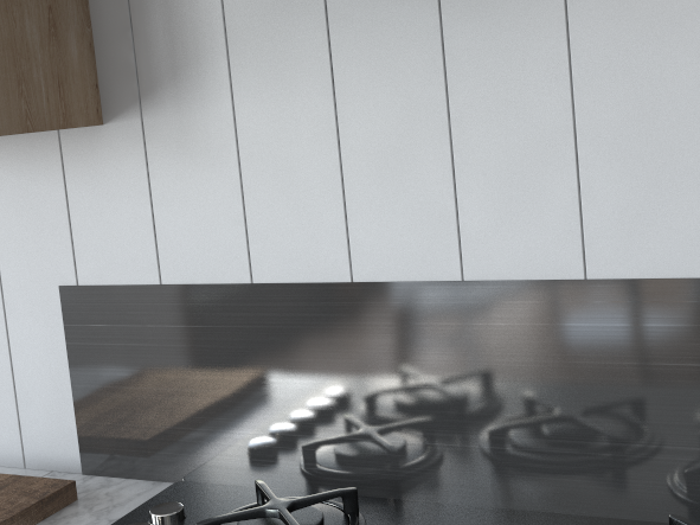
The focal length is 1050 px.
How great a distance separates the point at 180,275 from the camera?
1.49m

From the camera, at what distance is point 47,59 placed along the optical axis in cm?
140

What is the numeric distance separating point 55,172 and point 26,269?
0.55ft

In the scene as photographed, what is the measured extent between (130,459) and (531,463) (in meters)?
0.62

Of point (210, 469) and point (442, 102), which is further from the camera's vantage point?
point (210, 469)

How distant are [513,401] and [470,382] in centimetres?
6

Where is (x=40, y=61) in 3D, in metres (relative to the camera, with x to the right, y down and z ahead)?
(-0.42, -0.27, 1.38)

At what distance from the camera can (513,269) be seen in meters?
1.28

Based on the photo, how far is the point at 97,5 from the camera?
1.47 m

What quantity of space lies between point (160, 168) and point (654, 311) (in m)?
0.70

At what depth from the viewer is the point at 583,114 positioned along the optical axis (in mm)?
1212

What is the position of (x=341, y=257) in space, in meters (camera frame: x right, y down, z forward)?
(-0.01, -0.01, 1.38)

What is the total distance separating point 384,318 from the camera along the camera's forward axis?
1.37 m

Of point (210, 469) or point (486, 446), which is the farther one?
point (210, 469)

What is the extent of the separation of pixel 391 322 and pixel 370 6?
1.33 feet

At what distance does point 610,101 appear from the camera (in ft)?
3.93

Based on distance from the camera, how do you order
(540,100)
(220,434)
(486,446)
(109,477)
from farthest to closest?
1. (109,477)
2. (220,434)
3. (486,446)
4. (540,100)

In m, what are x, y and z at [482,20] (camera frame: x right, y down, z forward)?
(0.16, -0.29, 1.24)

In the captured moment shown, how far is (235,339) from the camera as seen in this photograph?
4.82 feet

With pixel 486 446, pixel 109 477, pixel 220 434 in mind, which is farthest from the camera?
pixel 109 477

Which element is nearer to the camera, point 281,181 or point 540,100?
point 540,100

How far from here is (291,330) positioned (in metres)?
1.43

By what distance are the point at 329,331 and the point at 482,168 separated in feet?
1.01
